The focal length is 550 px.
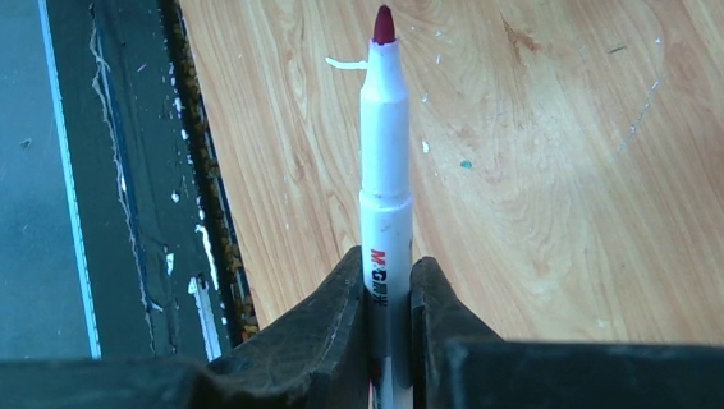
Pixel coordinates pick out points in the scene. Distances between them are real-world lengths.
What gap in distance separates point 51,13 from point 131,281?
0.25 m

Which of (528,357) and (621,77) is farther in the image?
(621,77)

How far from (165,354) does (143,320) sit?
0.03m

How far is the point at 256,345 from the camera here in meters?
0.09

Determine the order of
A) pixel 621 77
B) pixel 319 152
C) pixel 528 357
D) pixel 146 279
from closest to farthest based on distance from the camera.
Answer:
pixel 528 357, pixel 621 77, pixel 319 152, pixel 146 279

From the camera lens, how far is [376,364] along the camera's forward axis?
11.4cm

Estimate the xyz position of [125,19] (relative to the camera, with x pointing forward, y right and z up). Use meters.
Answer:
(0.427, -0.175, 0.139)

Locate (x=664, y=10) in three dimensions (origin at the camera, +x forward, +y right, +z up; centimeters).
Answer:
(22.8, 13.4, 8.6)

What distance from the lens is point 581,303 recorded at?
23.7cm

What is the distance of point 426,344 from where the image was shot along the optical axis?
85mm

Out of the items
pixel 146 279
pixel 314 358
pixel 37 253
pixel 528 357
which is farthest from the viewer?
pixel 37 253

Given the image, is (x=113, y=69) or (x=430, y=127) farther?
(x=113, y=69)

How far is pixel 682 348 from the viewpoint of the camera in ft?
0.11

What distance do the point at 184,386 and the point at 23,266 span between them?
19.65 inches

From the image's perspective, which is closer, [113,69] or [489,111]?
[489,111]

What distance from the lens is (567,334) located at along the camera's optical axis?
9.42 inches

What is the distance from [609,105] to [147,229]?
307 mm

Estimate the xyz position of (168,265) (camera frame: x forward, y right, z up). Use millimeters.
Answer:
(379, -127, -40)

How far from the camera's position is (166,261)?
38.0cm

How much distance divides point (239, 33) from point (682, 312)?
302mm

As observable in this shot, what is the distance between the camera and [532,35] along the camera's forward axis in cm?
26.0

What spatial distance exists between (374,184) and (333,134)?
0.22 metres

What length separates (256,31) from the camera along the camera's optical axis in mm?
357
